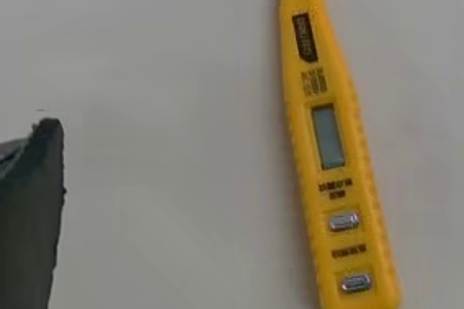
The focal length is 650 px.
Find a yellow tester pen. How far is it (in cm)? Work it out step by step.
Pixel: (325, 147)
Opposite edges: (286, 115), (356, 99)
Size in the image = √((356 - 286)² + (115 - 99)²) = 72 px
Real size ≈ 1.9 cm
Distance = focal length × real size / size in the image = 650 × 1.9 / 72 = 17.2 cm
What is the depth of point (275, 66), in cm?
18.1
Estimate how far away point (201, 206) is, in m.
0.166
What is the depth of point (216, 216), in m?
0.165
